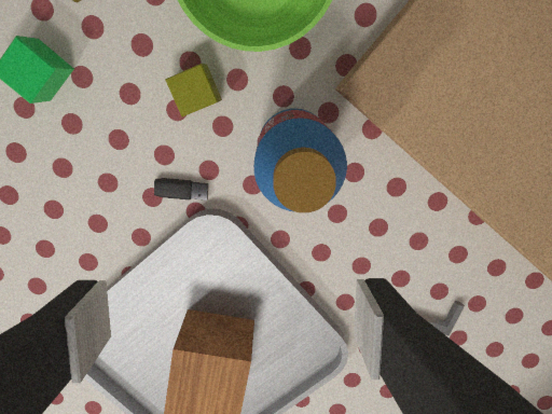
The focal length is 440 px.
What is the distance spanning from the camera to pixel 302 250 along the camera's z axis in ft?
1.128

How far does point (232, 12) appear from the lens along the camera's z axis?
0.943ft

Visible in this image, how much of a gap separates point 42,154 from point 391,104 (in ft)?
0.817

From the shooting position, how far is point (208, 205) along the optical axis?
0.333 meters

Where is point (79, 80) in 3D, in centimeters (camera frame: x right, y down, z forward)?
(-13.6, -8.8, 30.6)

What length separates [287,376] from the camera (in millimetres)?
374

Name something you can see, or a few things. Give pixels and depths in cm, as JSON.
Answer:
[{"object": "hex key", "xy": [449, 319], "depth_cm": 35.5}, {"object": "cube", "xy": [193, 90], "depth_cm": 28.3}, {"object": "bottle", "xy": [300, 162], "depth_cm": 20.7}, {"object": "tray", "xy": [220, 285], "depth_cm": 34.9}, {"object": "box", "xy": [471, 107], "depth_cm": 28.5}, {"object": "block", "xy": [209, 364], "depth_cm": 30.8}]

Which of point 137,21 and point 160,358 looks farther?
point 160,358

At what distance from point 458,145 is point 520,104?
0.045m

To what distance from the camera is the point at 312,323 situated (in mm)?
360

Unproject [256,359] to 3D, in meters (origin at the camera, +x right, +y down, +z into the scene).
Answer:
(-0.017, 0.128, 0.369)

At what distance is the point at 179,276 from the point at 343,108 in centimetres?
17.9

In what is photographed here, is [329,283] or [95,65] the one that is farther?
[329,283]

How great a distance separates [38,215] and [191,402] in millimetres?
181

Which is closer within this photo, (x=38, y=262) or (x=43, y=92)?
(x=43, y=92)

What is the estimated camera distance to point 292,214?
335mm

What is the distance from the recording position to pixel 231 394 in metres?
0.315

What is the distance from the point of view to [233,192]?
0.330 m
